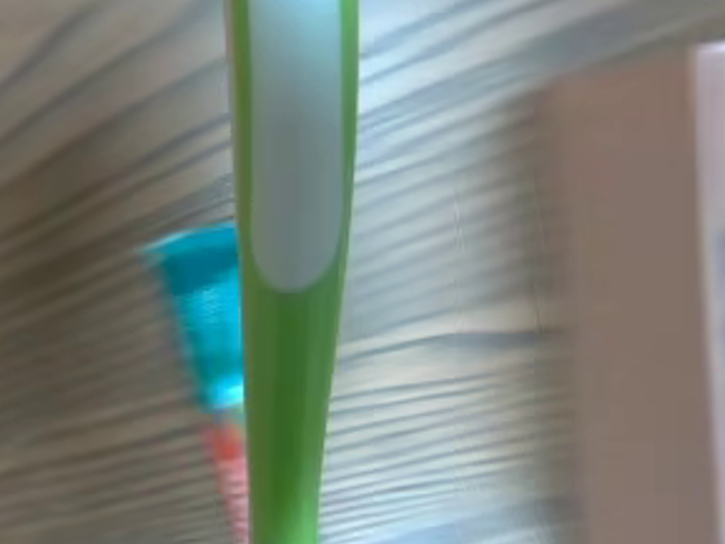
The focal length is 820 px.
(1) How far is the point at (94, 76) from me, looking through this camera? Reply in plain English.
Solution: Around 23.8 centimetres.
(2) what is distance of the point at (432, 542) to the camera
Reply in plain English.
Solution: The camera is 28.2 centimetres from the point at (432, 542).
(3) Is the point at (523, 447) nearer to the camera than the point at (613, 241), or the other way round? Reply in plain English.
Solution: It's the point at (613, 241).
